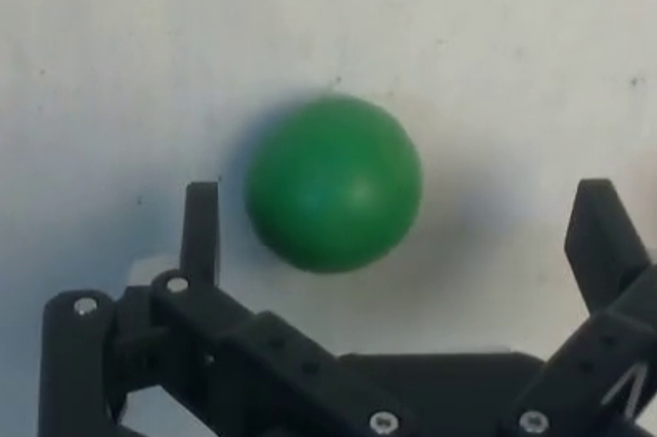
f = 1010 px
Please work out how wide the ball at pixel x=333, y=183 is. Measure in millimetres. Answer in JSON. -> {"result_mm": 43}
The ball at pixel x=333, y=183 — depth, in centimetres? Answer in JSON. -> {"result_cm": 23.5}
